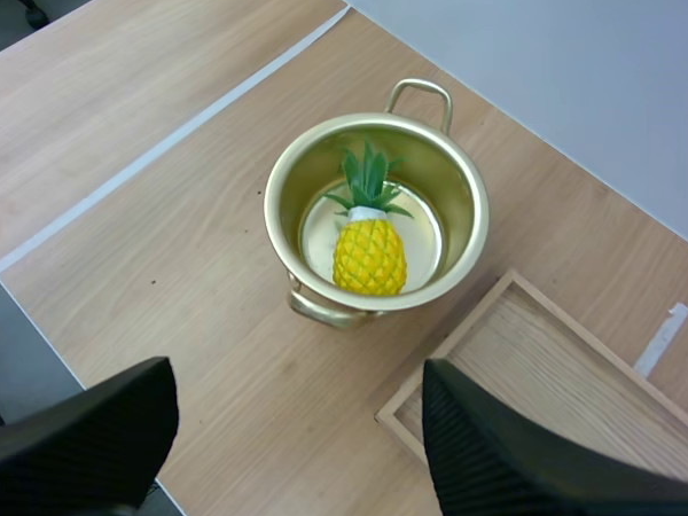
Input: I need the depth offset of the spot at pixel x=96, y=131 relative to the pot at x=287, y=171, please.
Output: ~96 mm.
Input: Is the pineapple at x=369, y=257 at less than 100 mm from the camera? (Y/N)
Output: N.
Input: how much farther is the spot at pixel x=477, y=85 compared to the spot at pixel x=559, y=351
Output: ~105 mm.
